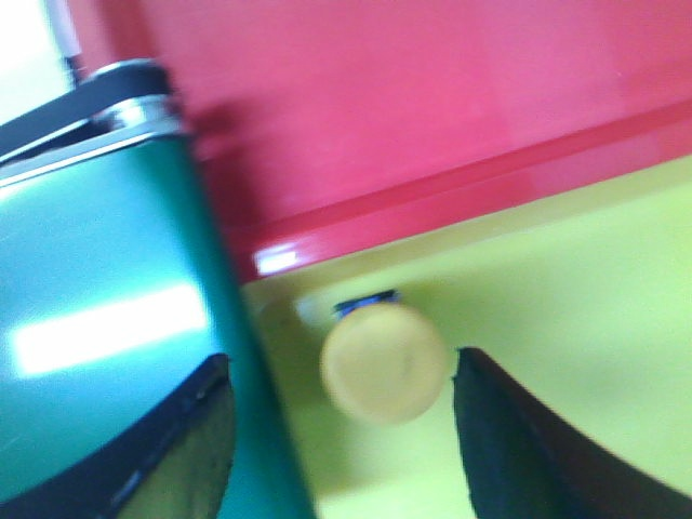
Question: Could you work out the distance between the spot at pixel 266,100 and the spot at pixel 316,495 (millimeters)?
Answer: The 3D distance between the spot at pixel 266,100 and the spot at pixel 316,495 comes to 179 millimetres.

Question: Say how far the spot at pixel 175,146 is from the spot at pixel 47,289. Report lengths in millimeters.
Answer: Measured in 3D, the distance from the spot at pixel 175,146 to the spot at pixel 47,289 is 60 millimetres.

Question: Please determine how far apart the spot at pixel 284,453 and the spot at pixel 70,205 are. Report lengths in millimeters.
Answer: The straight-line distance between the spot at pixel 284,453 and the spot at pixel 70,205 is 105 millimetres.

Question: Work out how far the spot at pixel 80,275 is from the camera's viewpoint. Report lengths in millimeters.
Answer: The distance between the lens and the spot at pixel 80,275 is 169 millimetres.

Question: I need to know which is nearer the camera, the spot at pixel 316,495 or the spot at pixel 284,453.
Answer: For the spot at pixel 316,495 versus the spot at pixel 284,453, closer to the camera is the spot at pixel 284,453.

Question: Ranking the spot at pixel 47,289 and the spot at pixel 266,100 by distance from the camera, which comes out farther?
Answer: Looking at the spot at pixel 47,289 and the spot at pixel 266,100, the one further back is the spot at pixel 266,100.

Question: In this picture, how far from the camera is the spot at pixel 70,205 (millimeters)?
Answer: From the viewpoint of this photo, the spot at pixel 70,205 is 169 millimetres away.

